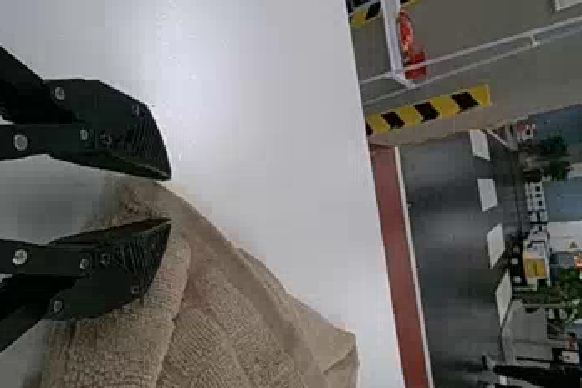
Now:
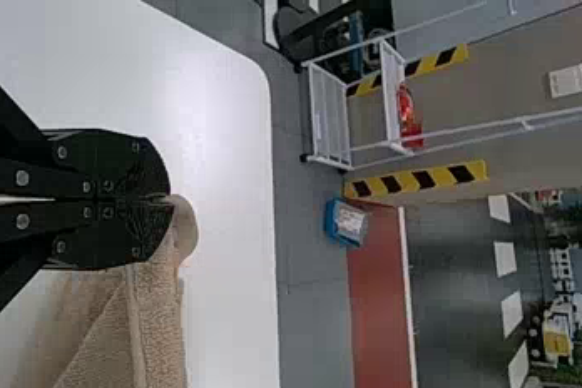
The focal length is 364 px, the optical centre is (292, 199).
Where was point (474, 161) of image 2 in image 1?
[478, 86]
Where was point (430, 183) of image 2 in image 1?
[433, 114]
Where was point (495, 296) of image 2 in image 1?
[481, 230]
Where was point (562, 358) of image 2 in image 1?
[541, 281]
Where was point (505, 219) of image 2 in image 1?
[486, 157]
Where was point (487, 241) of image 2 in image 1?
[471, 178]
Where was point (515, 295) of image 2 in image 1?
[498, 227]
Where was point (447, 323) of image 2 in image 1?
[443, 257]
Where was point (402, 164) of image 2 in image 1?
[404, 98]
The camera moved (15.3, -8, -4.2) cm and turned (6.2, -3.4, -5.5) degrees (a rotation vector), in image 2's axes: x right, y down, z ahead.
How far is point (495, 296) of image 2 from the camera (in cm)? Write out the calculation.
Same point in image 1: (481, 230)
Lens distortion: small
Corrected for the turn = (481, 230) rotated by (-6.2, 3.4, 5.5) degrees = (507, 292)
Shift in x = 507 - 495 = 12 px
Pixels from centre = 507 - 292 = 215 px
Depth = (focal length * move right - pixels from centre * move ahead) / shift = (364 * 15.3 - 215 * (-4.2)) / 12 = (5569.2 - (-903)) / 12 = 6472.2 / 12 = 539.4 cm
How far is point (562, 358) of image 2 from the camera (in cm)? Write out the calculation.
Same point in image 1: (541, 281)
Lens distortion: small
Corrected for the turn = (541, 281) rotated by (-6.2, 3.4, 5.5) degrees = (572, 355)
Shift in x = 572 - 562 = 10 px
Pixels from centre = 572 - 292 = 280 px
Depth = (focal length * move right - pixels from centre * move ahead) / shift = (364 * 15.3 - 280 * (-4.2)) / 10 = (5569.2 - (-1176)) / 10 = 6745.2 / 10 = 674.5 cm
